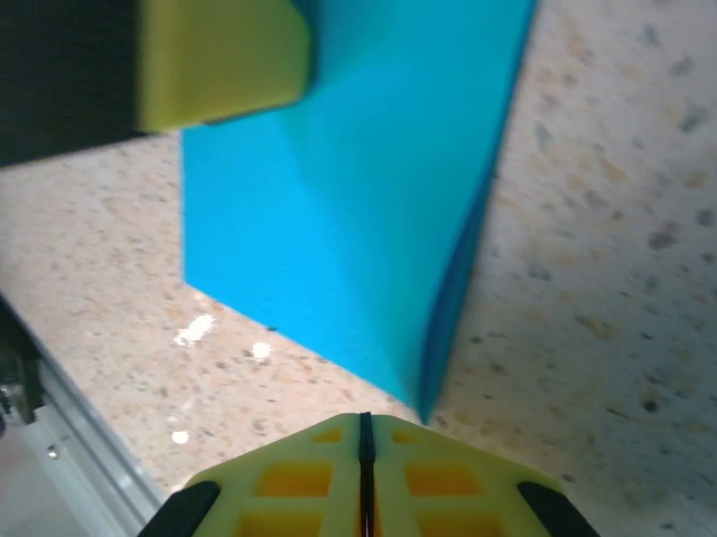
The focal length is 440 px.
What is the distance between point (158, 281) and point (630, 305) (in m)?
0.146

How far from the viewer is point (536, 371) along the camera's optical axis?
0.265 feet

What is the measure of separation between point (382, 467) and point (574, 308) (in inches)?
1.62

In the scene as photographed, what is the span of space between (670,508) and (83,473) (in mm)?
314

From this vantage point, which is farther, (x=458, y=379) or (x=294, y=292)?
(x=294, y=292)

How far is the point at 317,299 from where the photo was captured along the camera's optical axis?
0.110 meters

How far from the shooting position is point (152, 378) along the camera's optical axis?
18.2 centimetres

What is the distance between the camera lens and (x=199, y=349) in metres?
0.152

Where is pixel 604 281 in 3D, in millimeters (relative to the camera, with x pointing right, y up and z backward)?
(39, -1, -70)

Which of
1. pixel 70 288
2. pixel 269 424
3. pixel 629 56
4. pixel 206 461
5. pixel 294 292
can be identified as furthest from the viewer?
pixel 70 288

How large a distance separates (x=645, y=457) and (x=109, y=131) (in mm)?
100

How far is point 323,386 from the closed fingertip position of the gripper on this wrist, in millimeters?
28

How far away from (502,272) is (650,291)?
23mm

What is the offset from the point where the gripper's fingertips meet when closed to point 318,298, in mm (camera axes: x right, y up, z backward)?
(-12, 28, -17)

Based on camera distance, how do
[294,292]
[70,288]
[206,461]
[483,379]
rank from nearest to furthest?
[483,379]
[294,292]
[206,461]
[70,288]

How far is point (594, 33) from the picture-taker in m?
0.063

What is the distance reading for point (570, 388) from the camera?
0.255 ft

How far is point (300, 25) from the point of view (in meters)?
0.085

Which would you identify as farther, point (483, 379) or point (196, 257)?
point (196, 257)

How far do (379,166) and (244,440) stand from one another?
0.108 meters

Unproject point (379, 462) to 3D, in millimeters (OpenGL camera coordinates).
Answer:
(3, -30, -69)

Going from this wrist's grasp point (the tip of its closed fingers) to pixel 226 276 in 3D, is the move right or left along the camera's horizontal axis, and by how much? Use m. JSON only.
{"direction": "left", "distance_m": 0.041}

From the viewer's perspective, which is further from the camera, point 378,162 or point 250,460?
point 378,162

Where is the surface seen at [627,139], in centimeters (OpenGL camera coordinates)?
(3.9, 2.0, -6.4)

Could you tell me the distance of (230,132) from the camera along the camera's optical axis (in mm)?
115

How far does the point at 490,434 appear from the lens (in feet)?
0.296

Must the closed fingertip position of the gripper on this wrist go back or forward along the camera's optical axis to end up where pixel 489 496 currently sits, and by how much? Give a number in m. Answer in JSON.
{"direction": "back", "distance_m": 0.034}
